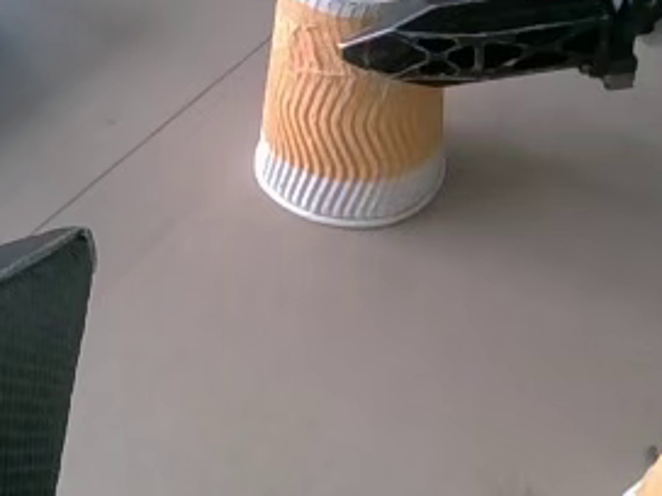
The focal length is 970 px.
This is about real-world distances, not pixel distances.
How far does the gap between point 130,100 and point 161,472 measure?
0.559 ft

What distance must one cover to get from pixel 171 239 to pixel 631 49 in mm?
162

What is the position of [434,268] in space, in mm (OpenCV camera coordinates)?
(34, 7, 322)

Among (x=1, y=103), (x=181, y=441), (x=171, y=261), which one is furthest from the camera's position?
(x=1, y=103)

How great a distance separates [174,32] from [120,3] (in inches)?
1.33

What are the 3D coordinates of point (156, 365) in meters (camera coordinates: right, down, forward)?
(-0.052, 0.035, 0.288)

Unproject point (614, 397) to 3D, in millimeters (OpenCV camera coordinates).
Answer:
(85, 45, 289)

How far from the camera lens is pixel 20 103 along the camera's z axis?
0.375 meters

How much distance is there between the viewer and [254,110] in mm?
379

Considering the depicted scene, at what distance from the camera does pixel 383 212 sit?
338 millimetres

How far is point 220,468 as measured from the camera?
0.869ft

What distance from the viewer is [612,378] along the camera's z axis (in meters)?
0.294

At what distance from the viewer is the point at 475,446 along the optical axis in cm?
27.5

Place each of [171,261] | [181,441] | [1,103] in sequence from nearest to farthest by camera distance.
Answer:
[181,441] → [171,261] → [1,103]

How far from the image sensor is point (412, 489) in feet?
0.865

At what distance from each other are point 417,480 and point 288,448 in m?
0.037

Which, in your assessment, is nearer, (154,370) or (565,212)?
(154,370)

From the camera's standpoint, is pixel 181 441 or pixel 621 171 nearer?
pixel 181 441

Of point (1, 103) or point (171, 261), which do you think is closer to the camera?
point (171, 261)

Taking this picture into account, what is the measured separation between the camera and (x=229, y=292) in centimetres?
31.0

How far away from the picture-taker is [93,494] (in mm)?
256

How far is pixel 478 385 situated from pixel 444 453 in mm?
27

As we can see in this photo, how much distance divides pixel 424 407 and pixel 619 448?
2.24 inches
